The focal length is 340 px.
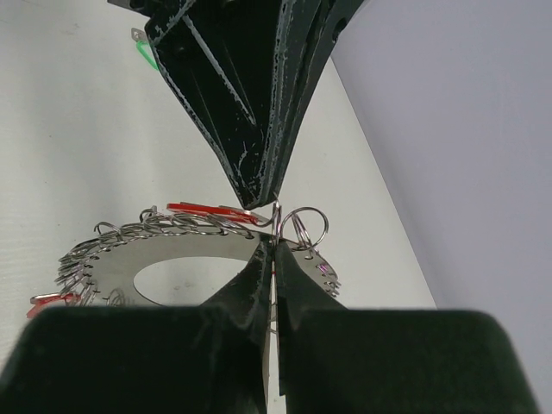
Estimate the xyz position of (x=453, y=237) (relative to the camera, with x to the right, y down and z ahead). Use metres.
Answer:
(0.339, 0.054, 0.643)

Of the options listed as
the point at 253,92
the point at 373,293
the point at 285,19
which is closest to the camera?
the point at 285,19

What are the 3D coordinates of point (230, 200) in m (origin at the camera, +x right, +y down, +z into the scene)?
(-0.060, -0.011, 0.435)

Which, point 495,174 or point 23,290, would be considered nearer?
point 23,290

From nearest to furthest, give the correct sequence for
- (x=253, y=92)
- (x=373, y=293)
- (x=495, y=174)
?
(x=253, y=92), (x=373, y=293), (x=495, y=174)

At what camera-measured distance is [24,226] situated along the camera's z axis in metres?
0.281

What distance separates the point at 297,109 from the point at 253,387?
0.105 m

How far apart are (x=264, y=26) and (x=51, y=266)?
27.0cm

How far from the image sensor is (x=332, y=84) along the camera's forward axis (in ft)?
2.552

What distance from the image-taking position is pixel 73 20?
1.322 ft

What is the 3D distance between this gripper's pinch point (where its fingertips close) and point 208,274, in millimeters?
239

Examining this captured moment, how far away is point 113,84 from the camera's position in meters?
0.398

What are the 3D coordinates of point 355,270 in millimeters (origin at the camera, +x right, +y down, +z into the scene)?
(125, 97, 535)

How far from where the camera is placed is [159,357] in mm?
31

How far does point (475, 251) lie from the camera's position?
24.19 inches

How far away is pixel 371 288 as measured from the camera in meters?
0.541

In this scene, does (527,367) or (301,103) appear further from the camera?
(527,367)

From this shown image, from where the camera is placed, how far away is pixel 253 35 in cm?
12.6

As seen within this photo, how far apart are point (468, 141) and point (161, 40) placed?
64.1 cm

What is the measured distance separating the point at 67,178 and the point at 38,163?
0.027 metres

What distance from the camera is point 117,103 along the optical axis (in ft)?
1.286

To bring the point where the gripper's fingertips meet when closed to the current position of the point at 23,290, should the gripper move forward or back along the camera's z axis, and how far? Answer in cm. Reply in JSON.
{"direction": "forward", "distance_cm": 11.4}

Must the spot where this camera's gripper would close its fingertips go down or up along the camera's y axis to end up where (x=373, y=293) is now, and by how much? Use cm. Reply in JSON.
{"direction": "down", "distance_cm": 11.8}

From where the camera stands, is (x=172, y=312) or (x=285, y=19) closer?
(x=172, y=312)

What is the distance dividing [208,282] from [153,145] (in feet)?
0.573

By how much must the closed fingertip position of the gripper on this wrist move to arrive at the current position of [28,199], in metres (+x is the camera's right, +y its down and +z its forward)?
(-0.217, -0.026, 0.142)
